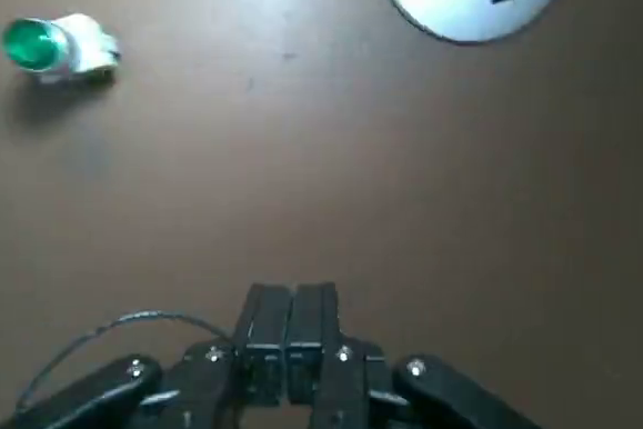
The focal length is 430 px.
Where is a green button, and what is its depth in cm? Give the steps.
Position in the image: (34, 43)
Edges: (34, 20), (34, 70)
Size in the image = 70 - 20 = 50 px
Actual size: about 2.5 cm
Depth = focal length * actual size / size in the image = 430 * 2.5 / 50 = 21.5 cm
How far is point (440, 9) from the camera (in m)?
0.29
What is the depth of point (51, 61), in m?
0.22
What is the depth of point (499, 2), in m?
0.29
